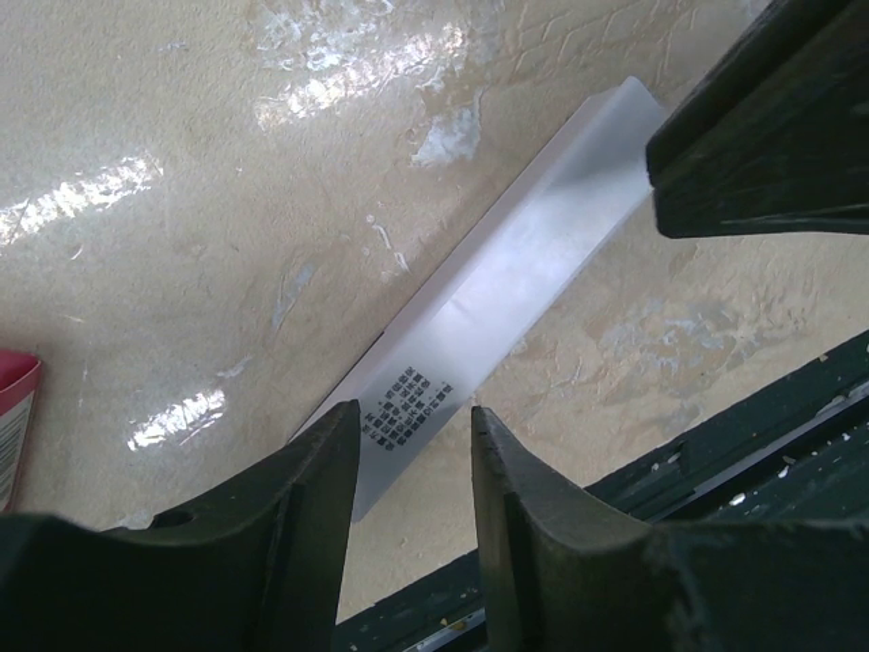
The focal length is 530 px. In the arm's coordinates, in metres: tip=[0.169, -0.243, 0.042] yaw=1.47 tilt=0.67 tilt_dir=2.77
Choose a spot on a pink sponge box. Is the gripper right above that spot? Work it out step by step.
Pink sponge box: at (19, 367)
Going straight down, the gripper lands at: (410, 410)
Gap right in the image ≈ -0.105 m
Gap up in the image ≈ 0.015 m
Image right, in the arm's axes = (cos(yaw), sin(yaw)) = (cos(1.47), sin(1.47)) = (0.101, 0.995)
Image up, in the arm's axes = (-sin(yaw), cos(yaw)) = (-0.995, 0.101)
Move = gap right * image right + gap up * image up = -0.105 * (0.101, 0.995) + 0.015 * (-0.995, 0.101) = (-0.026, -0.103) m
Goal = tip + move = (0.169, -0.243) + (-0.026, -0.103) = (0.143, -0.346) m
Length of the move = sqrt((-0.026)^2 + (-0.103)^2) = 0.106 m
Lined up (within 0.02 m)? 0.106 >= 0.02, so no
